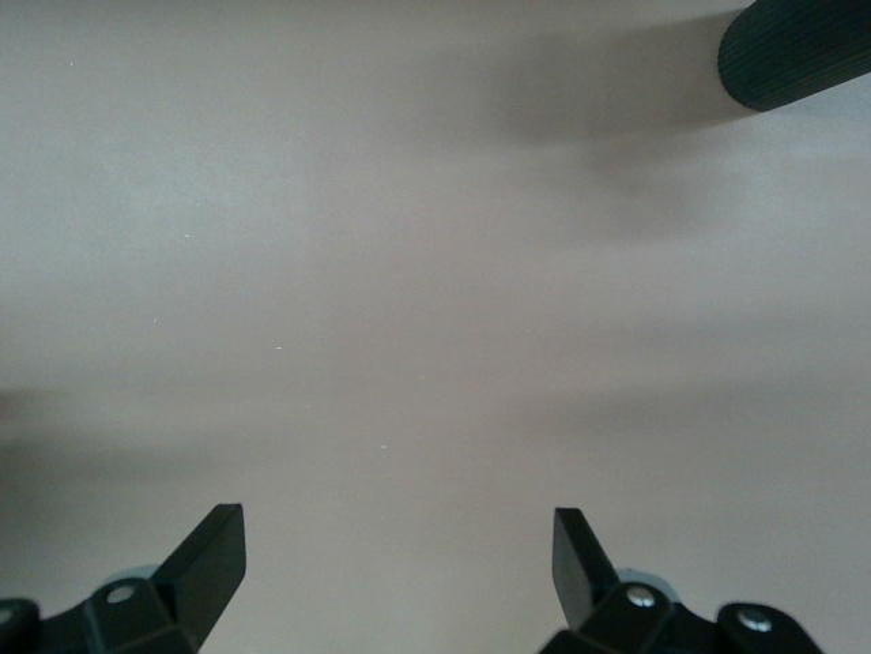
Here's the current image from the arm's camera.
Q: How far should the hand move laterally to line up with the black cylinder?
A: Relative to the jaws, the side-to-side position of the black cylinder is 27.5 cm to the right.
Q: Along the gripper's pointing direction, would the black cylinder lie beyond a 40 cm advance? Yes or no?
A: no
